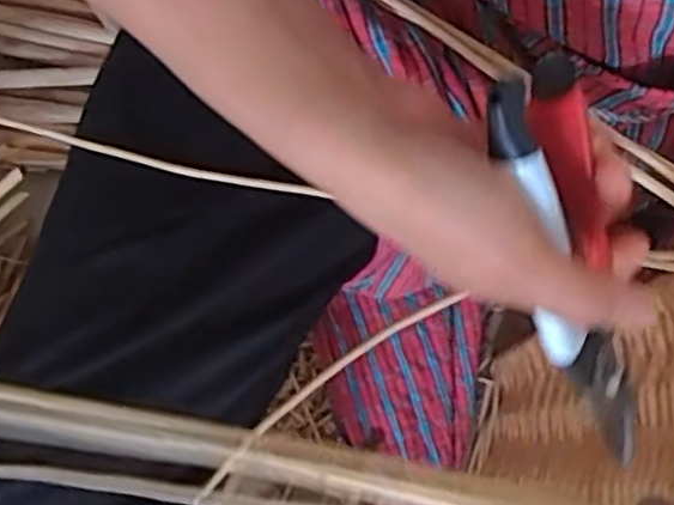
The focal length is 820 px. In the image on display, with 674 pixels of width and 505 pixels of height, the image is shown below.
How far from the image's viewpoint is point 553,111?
320mm

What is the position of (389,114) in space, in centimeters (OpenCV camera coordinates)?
(1.8, -4.8, 28.5)

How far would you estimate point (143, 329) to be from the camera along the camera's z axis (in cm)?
36.6

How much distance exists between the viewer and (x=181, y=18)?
286 millimetres

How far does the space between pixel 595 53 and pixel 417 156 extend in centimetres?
16.3

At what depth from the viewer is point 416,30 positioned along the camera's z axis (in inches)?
15.51

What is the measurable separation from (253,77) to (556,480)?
1.196ft

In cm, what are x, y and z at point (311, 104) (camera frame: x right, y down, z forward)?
(-0.9, -5.2, 28.4)

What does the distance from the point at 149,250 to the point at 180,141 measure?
0.185 ft

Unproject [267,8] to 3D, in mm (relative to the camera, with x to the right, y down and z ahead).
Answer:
(-25, -85, 283)

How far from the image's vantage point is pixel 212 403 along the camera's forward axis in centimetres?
39.5

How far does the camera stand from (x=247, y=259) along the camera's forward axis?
1.251ft

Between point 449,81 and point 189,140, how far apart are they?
130 mm

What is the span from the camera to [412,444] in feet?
2.272

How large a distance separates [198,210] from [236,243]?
0.077 ft

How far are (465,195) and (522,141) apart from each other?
0.099ft

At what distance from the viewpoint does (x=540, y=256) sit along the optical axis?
0.952 ft

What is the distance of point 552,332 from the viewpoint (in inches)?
12.87
